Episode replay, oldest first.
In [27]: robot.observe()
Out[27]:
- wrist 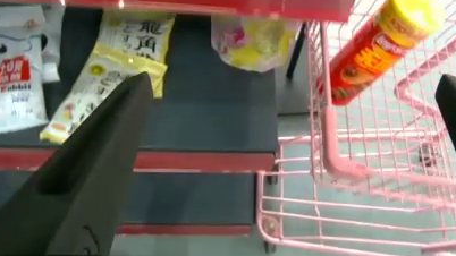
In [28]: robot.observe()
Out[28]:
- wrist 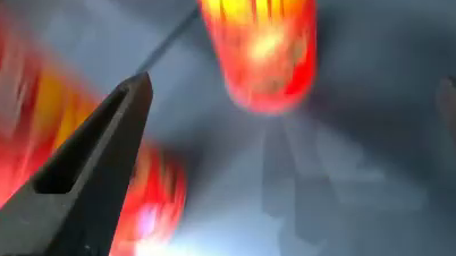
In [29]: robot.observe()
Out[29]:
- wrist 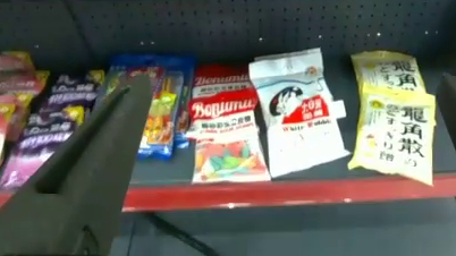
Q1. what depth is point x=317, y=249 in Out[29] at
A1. 93.3 cm

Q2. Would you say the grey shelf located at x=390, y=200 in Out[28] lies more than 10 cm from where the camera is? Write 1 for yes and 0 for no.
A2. 1

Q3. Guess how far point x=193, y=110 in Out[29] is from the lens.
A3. 67.1 cm

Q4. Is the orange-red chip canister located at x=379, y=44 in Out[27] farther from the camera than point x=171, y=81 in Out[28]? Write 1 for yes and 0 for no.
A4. 1

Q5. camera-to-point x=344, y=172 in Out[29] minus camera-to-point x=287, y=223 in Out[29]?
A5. -36.5 cm

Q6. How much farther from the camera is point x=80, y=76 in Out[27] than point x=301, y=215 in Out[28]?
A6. 42.3 cm

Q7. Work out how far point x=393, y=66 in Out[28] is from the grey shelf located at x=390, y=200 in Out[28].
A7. 9.5 cm

